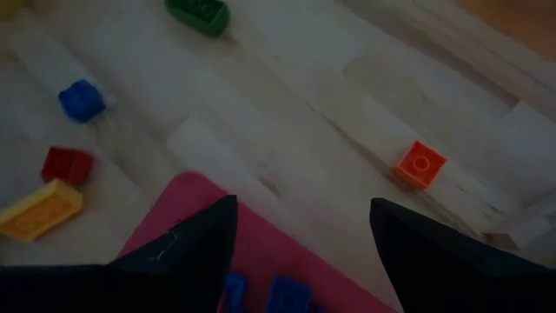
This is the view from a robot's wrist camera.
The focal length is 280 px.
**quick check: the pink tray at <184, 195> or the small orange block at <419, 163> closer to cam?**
the pink tray

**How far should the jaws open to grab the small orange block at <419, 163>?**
about 32 millimeters

